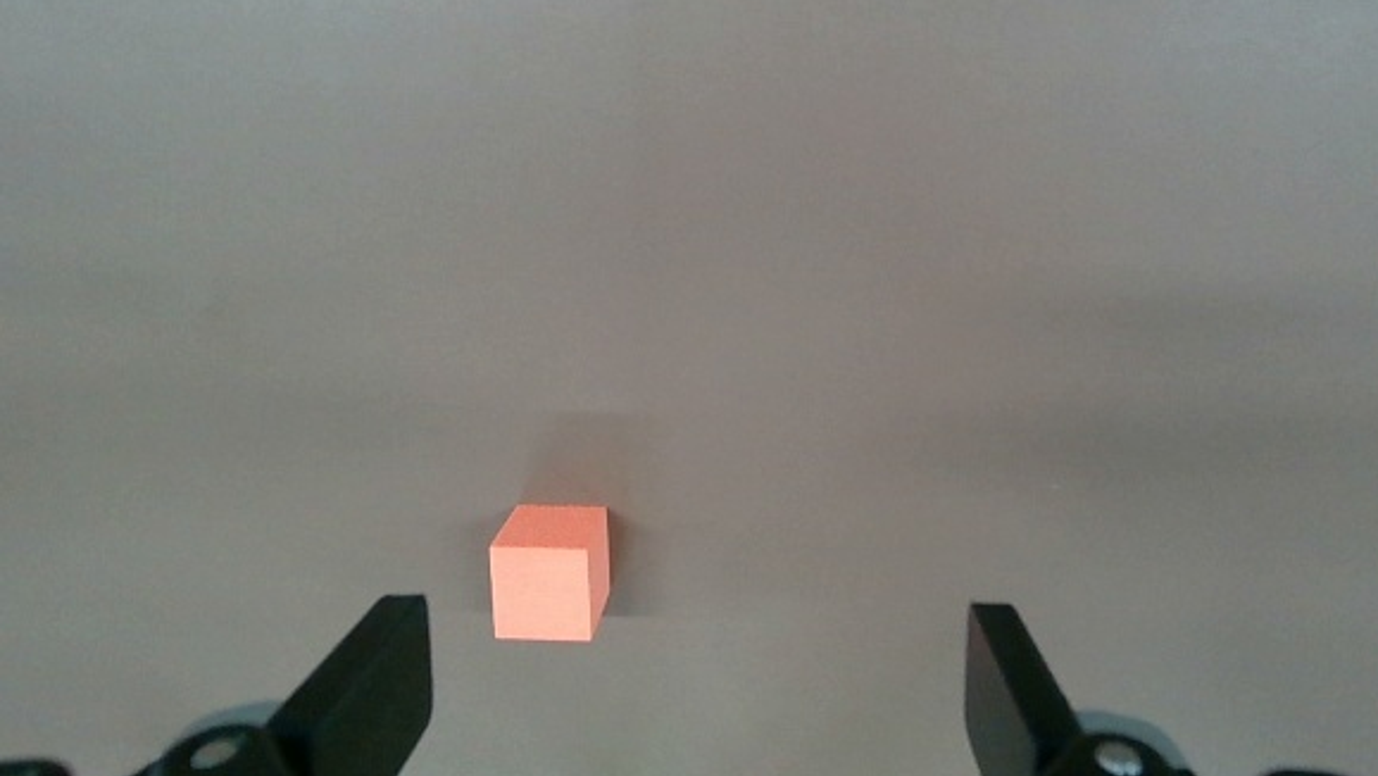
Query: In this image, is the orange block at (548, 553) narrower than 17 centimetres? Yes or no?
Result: yes
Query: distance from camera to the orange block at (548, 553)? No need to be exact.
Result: approx. 55 centimetres
